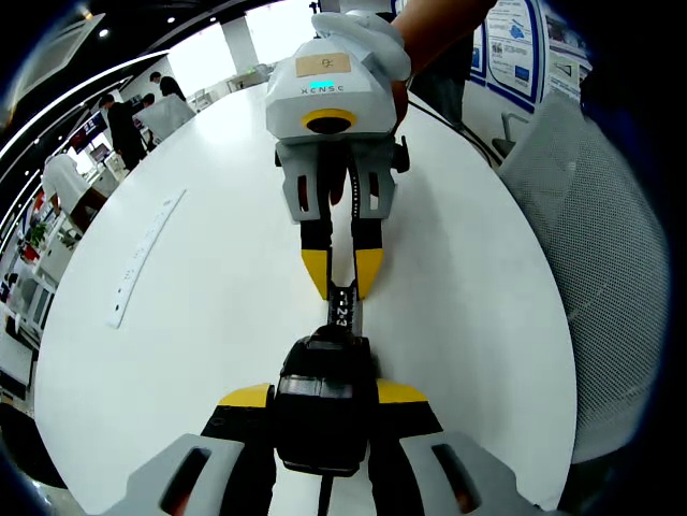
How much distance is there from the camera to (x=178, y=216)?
12.63 inches

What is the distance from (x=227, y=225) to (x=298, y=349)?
9.31 inches

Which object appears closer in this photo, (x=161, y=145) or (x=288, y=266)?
(x=288, y=266)

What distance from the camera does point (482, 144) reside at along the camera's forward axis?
6.163 feet

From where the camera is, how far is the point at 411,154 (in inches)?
12.57

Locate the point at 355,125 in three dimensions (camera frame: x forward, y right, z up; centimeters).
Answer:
(9.7, 1.3, 7.3)

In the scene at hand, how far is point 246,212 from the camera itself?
0.287m

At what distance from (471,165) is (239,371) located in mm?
421

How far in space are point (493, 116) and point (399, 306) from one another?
264.7cm

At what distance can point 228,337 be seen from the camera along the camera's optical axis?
19.3 cm

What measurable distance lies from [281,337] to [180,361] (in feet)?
0.378

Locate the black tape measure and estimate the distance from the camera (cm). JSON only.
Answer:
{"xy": [323, 410], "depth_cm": 7.7}

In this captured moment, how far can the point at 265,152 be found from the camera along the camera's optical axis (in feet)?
1.272

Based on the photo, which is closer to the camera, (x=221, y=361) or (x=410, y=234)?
(x=221, y=361)

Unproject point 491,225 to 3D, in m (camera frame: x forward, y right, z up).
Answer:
(0.221, 0.192, 0.055)

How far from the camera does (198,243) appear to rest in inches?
10.67

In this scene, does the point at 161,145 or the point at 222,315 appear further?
the point at 161,145

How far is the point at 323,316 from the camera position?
0.193m
